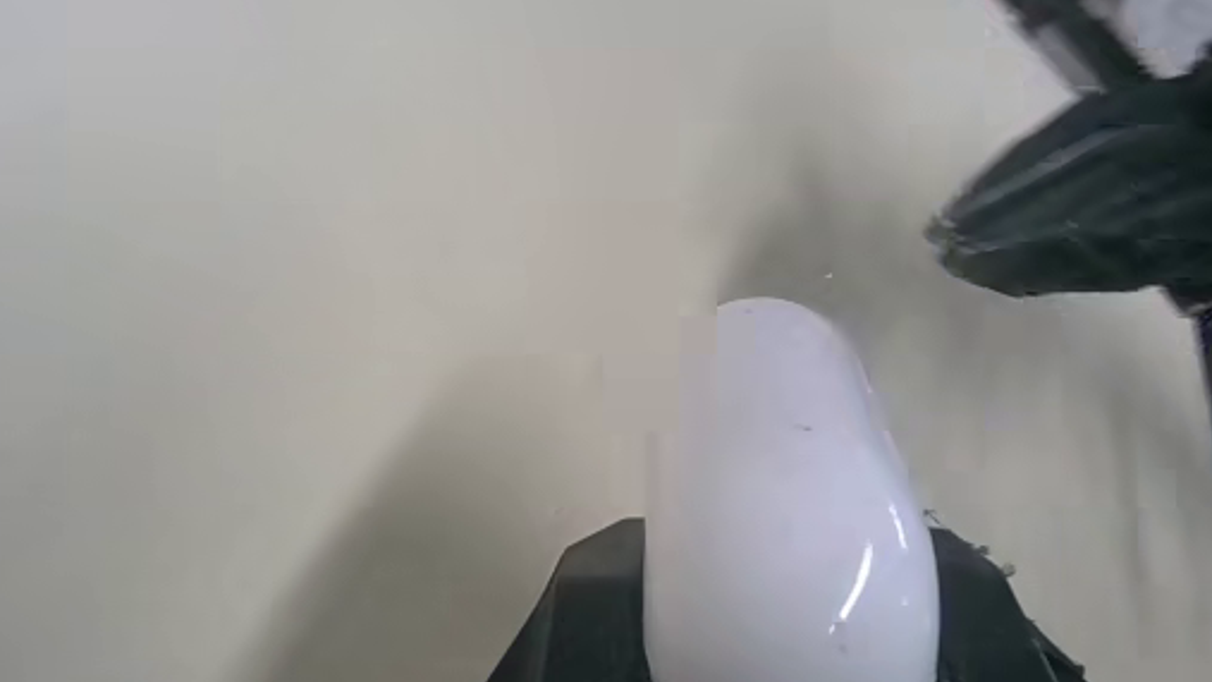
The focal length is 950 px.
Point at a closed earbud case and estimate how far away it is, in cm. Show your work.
Position in the image: (790, 616)
Opposite edges: (644, 620), (938, 620)
Apparent span = 938 − 644 = 294 px
Physical span ≈ 2.0 cm
Distance from the camera = focal length × physical span / apparent span = 950 × 2.0 / 294 = 6.5 cm
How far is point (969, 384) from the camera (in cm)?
27.4
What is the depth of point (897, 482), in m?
0.070
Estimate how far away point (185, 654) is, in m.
0.108
